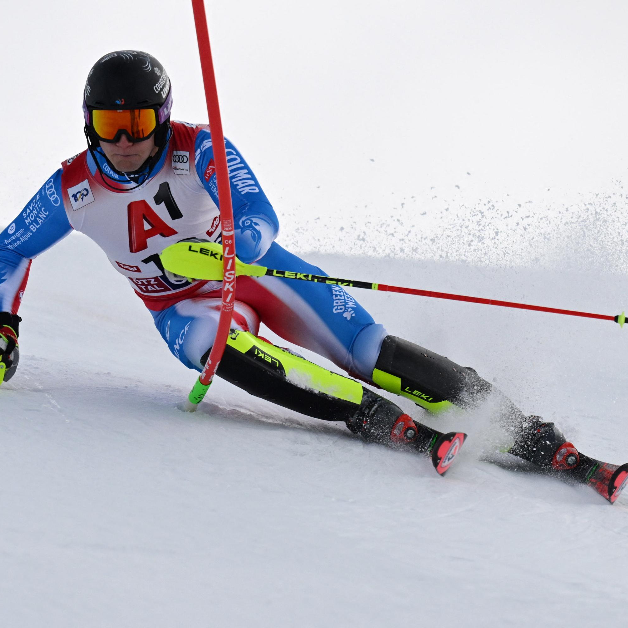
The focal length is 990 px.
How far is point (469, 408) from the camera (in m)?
2.523
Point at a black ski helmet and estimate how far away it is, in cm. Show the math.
Pixel: (128, 89)
Opposite edges: (86, 85), (171, 96)
Span in pixels = √((171 − 86)² + (96 − 85)²) = 86 px
Real span ≈ 21.9 cm
Depth = focal length × real span ÷ span in pixels = 990 × 21.9 ÷ 86 = 252.1 cm
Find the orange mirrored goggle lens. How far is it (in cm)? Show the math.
Pixel: (124, 123)
Opposite edges: (92, 123), (156, 123)
Span in pixels = 156 − 92 = 64 px
Real span ≈ 16.3 cm
Depth = focal length × real span ÷ span in pixels = 990 × 16.3 ÷ 64 = 252.1 cm
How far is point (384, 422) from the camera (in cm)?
243.0
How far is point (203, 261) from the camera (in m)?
2.386
